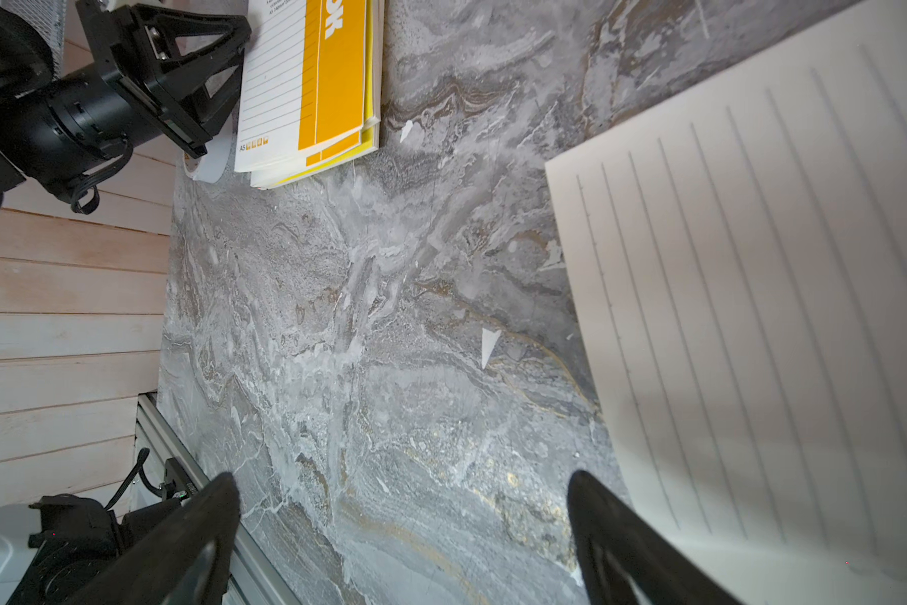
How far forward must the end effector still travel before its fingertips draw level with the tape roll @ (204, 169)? About 34.9 centimeters, forward only.
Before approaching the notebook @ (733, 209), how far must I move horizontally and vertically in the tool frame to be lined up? The in-plane displacement from the gripper axis to the notebook @ (733, 209) amounts to 11.0 centimeters right and 6.2 centimeters up.
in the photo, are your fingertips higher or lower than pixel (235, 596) In the photo, the fingertips appear higher than pixel (235, 596).
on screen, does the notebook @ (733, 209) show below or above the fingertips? In the picture, the notebook @ (733, 209) is above the fingertips.
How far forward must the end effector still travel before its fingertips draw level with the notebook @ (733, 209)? About 5.3 centimeters, forward only.
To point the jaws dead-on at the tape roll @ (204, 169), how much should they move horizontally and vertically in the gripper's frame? Move the gripper 23.6 centimeters left and 3.8 centimeters up.
